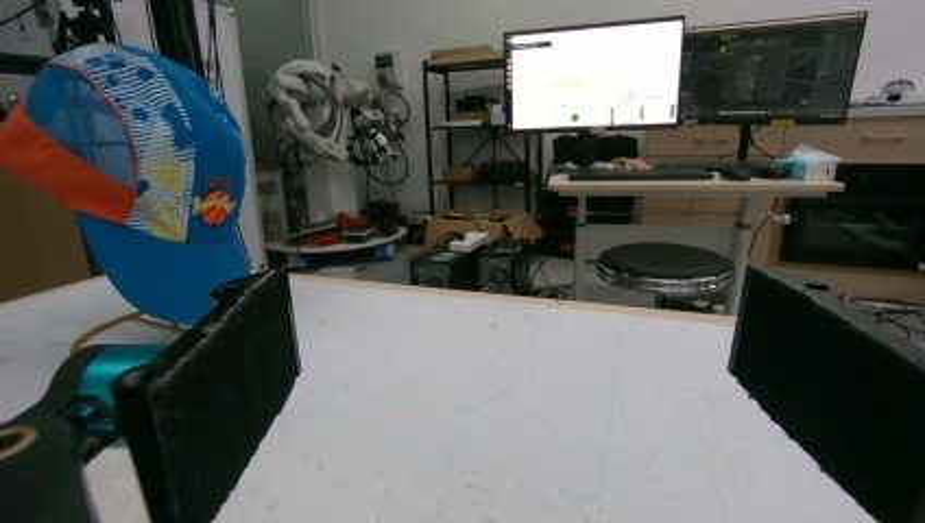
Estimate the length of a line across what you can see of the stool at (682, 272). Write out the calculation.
Real size: about 29.8 cm
Edge pixels: (598, 269), (733, 275)
Apparent size = sqrt((733 - 598)^2 + (275 - 269)^2) = 135 px
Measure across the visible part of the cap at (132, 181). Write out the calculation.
Real size: about 15.5 cm
Edge pixels: (81, 229), (221, 101)
Apparent size = sqrt((221 - 81)^2 + (229 - 101)^2) = 190 px
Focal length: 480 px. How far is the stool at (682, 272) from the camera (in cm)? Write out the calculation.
Distance from the camera = focal length * real size / apparent size = 480 * 29.8 / 135 = 106.0 cm
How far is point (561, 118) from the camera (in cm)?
170.9
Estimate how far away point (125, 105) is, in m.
0.343
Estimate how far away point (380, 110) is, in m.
3.132
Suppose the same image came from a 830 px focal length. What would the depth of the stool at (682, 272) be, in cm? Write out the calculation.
Distance from the camera = focal length * real size / apparent size = 830 * 29.8 / 135 = 183.2 cm
